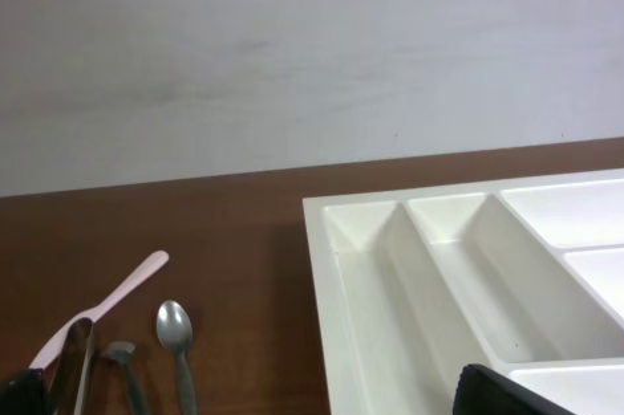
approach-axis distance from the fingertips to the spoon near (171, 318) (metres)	0.20
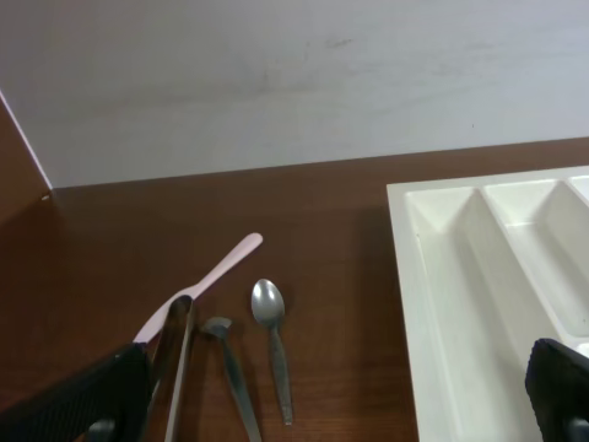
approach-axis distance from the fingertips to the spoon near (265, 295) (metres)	0.20
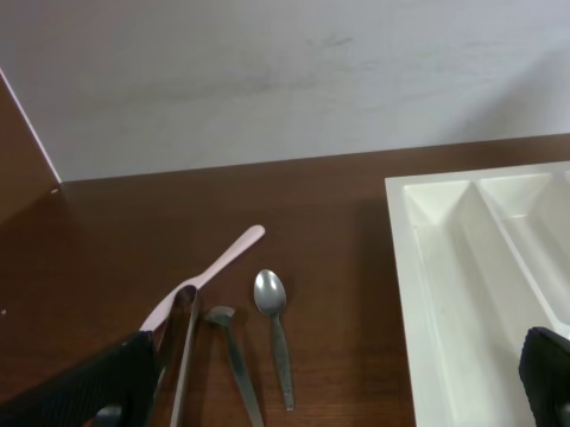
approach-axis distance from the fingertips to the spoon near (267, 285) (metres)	0.20
